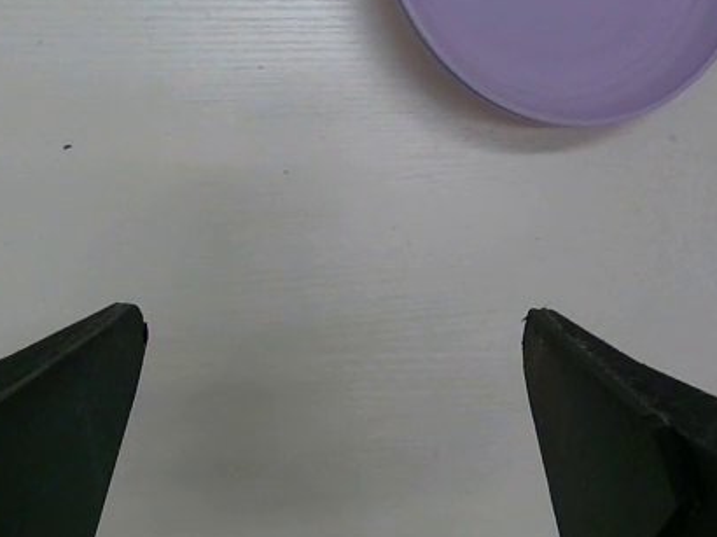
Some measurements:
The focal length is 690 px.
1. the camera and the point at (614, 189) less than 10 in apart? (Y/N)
N.
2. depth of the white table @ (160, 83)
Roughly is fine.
Roughly 34 cm.
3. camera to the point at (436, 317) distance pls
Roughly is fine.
Roughly 38 cm.
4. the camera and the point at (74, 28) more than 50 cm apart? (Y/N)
N.
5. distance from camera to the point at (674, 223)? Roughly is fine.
Roughly 38 cm.
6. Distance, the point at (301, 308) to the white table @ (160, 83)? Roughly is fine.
Roughly 14 cm.
